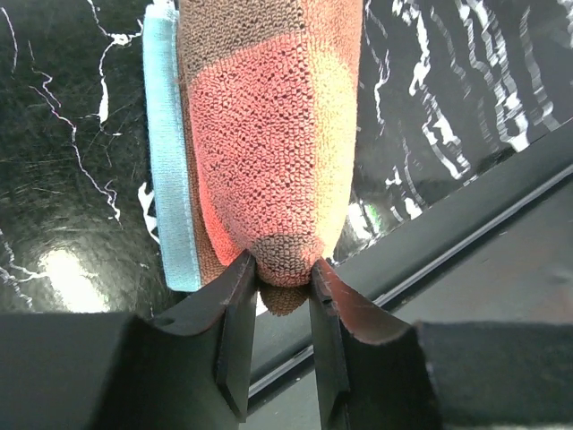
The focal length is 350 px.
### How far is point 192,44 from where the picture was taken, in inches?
Around 4.9 in.

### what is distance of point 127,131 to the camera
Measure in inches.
It's about 6.3 in away.

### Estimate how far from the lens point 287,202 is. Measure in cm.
Estimated at 11.9 cm.

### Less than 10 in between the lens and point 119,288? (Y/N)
Y

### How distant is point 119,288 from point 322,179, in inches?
About 4.2 in apart.

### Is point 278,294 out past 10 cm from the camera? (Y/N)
Y

